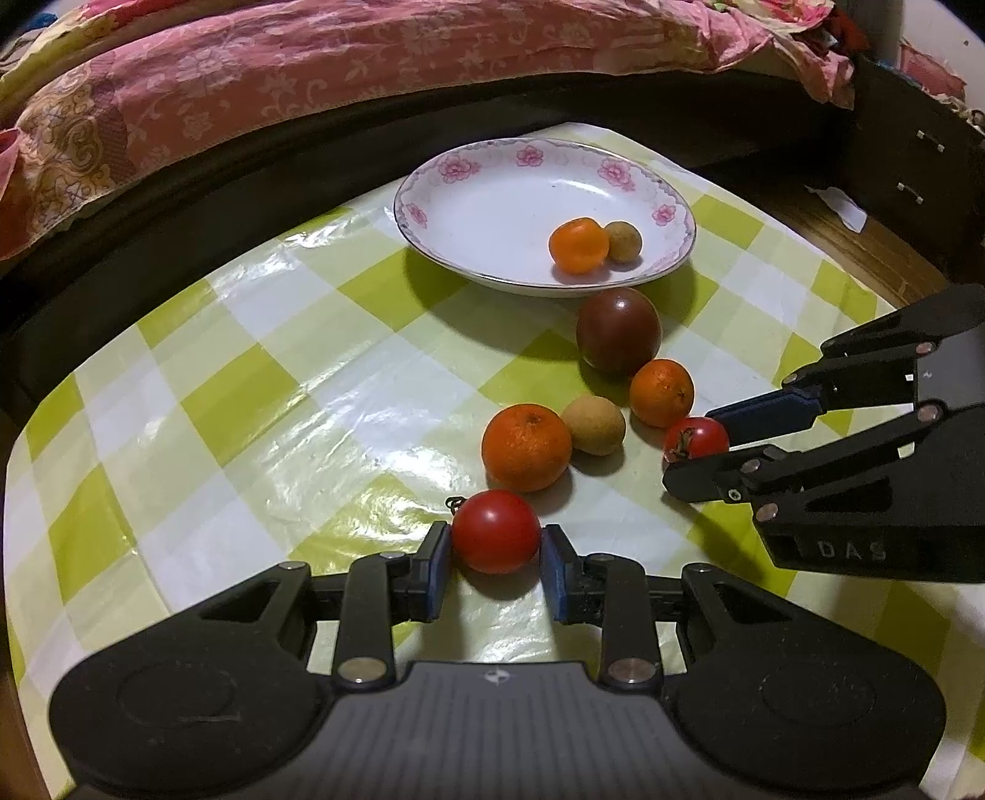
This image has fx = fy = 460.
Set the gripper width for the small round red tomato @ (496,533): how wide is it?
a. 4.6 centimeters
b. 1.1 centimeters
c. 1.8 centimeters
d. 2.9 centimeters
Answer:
d.
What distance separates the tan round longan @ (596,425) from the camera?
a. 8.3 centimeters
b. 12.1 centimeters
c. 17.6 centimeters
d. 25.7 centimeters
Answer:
c.
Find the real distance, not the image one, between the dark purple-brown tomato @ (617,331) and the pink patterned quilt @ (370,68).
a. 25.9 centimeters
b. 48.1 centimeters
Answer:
a.
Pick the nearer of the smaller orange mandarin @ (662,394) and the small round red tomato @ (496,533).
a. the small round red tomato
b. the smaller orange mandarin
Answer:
a.
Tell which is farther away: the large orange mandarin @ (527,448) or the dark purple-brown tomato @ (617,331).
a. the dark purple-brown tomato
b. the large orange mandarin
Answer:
a.
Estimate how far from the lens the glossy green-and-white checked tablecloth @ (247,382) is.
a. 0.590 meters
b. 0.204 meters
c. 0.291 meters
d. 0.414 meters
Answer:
b.
